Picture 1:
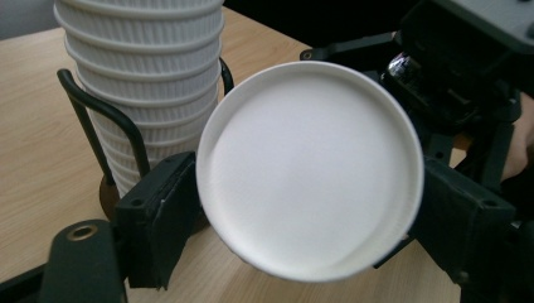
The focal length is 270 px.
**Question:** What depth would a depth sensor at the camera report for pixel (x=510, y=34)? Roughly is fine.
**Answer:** Along the camera's viewing axis, pixel (x=510, y=34) is 9 centimetres out.

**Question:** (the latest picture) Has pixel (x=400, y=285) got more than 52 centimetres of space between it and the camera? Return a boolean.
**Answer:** False

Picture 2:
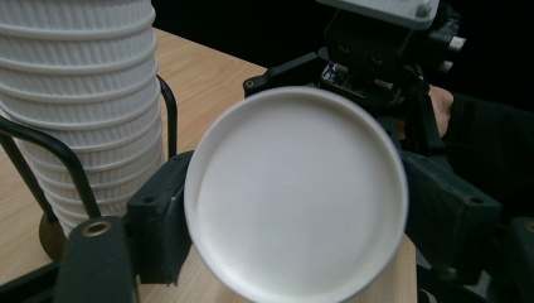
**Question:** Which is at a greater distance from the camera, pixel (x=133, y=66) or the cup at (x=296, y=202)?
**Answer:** Of the pair pixel (x=133, y=66) and the cup at (x=296, y=202), the one farther out is pixel (x=133, y=66).

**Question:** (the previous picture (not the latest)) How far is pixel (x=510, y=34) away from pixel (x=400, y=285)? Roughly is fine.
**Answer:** Pixel (x=510, y=34) and pixel (x=400, y=285) are 21 centimetres apart.

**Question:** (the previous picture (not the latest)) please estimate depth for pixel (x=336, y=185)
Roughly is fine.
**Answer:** The distance between the lens and pixel (x=336, y=185) is 8 centimetres.

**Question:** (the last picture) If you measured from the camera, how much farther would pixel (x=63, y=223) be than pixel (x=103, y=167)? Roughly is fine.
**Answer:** Behind pixel (x=103, y=167), at a greater camera distance, sits pixel (x=63, y=223), by 4 centimetres.

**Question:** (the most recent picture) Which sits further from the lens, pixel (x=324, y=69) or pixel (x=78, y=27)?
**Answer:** Between pixel (x=78, y=27) and pixel (x=324, y=69), the one lying at greater depth is pixel (x=324, y=69).

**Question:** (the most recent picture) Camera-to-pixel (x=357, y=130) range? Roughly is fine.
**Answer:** The range from the camera to pixel (x=357, y=130) is 8 centimetres.

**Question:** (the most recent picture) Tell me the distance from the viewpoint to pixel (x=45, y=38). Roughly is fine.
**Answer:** The depth at pixel (x=45, y=38) is 11 centimetres.

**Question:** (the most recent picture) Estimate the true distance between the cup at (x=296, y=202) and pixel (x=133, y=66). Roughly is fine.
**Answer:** The segment joining the cup at (x=296, y=202) and pixel (x=133, y=66) has a length of 11 centimetres.

